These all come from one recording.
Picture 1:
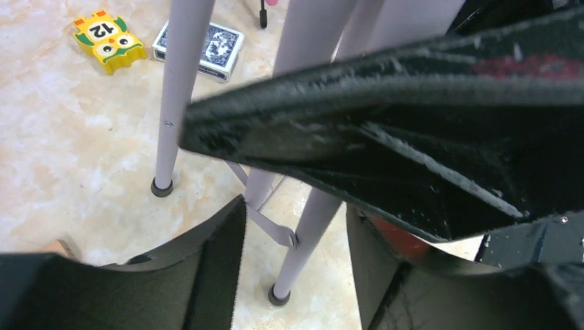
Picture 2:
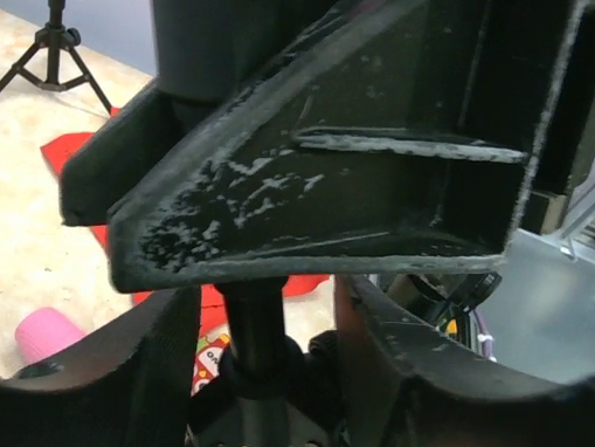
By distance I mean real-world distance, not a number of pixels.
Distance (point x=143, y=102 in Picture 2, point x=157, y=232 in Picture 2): 3 centimetres
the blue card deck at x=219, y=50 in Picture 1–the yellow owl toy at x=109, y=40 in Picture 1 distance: 12 centimetres
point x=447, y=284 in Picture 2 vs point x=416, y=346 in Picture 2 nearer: Point x=416, y=346 in Picture 2
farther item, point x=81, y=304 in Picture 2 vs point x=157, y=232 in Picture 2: Point x=81, y=304 in Picture 2
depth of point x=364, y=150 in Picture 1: 8 centimetres
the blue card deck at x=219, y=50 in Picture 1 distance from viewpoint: 35 centimetres
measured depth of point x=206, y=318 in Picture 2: 10 centimetres
